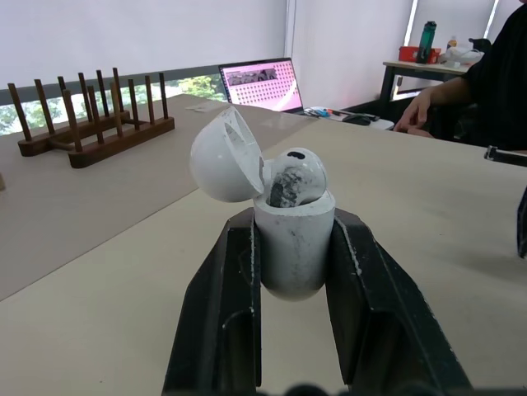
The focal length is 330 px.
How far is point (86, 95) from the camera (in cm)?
45.9
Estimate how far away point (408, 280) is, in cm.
6.6
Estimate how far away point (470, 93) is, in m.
0.903
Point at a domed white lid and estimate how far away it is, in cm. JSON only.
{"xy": [226, 153], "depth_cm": 7.1}
